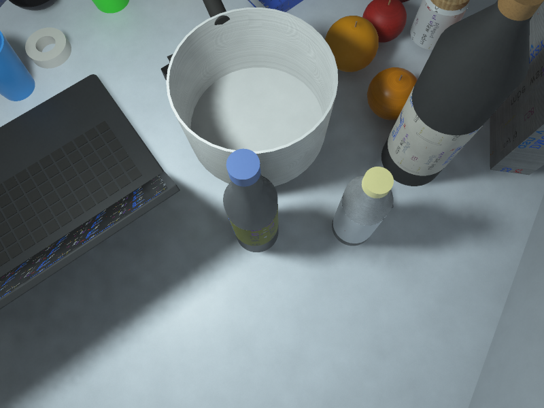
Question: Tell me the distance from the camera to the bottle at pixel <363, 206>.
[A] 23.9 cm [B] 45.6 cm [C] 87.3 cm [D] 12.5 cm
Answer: [B] 45.6 cm

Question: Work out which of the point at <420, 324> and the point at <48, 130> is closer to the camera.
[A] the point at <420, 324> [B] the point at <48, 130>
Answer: [A] the point at <420, 324>

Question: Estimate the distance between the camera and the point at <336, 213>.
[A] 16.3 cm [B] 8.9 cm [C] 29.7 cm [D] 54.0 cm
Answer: [D] 54.0 cm

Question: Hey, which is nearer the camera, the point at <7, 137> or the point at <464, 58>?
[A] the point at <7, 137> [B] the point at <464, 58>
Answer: [B] the point at <464, 58>

